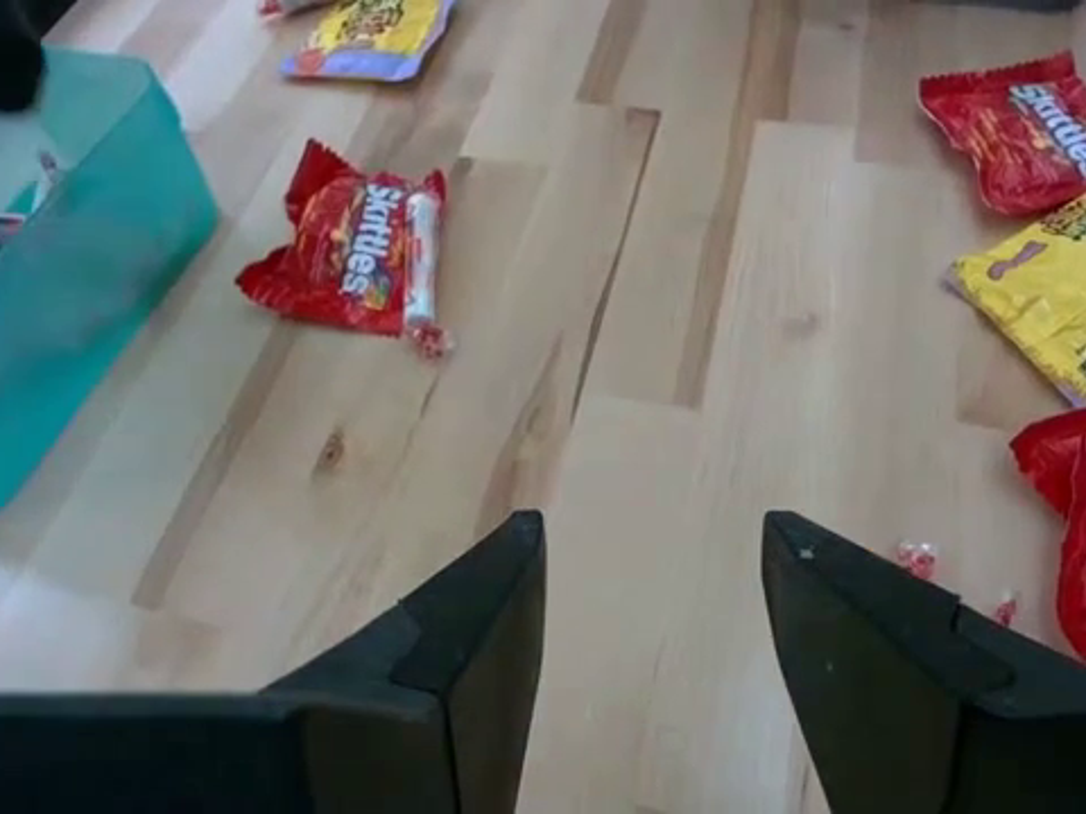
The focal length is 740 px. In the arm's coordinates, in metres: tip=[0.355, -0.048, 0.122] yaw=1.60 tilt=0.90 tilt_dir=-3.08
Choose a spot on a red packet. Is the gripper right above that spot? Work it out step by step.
Red packet: pixel (347, 227)
Spot straight below the gripper: (647, 701)
Gap right in the image: about -0.117 m
Gap up in the image: about 0.183 m
Image right, in the arm's axes = (cos(yaw), sin(yaw)) = (cos(1.60), sin(1.60)) = (-0.029, 1.000)
Image up, in the arm's axes = (-sin(yaw), cos(yaw)) = (-1.000, -0.029)
Move = gap right * image right + gap up * image up = -0.117 * (-0.029, 1.000) + 0.183 * (-1.000, -0.029) = (-0.180, -0.122) m
Target = tip + move = (0.355, -0.048) + (-0.180, -0.122) = (0.175, -0.170) m
Length of the move = sqrt((-0.180)^2 + (-0.122)^2) = 0.217 m
Lined up (within 0.02 m)? 0.217 >= 0.02, so no
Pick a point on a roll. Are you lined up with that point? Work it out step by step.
Roll: pixel (421, 238)
Spot straight below the gripper: (647, 701)
Gap right in the image: about -0.084 m
Gap up in the image: about 0.176 m
Image right, in the arm's axes = (cos(yaw), sin(yaw)) = (cos(1.60), sin(1.60)) = (-0.029, 1.000)
Image up, in the arm's axes = (-sin(yaw), cos(yaw)) = (-1.000, -0.029)
Move = gap right * image right + gap up * image up = -0.084 * (-0.029, 1.000) + 0.176 * (-1.000, -0.029) = (-0.174, -0.089) m
Target = tip + move = (0.355, -0.048) + (-0.174, -0.089) = (0.181, -0.137) m
Length of the move = sqrt((-0.174)^2 + (-0.089)^2) = 0.195 m
Lined up (within 0.02 m)? 0.195 >= 0.02, so no
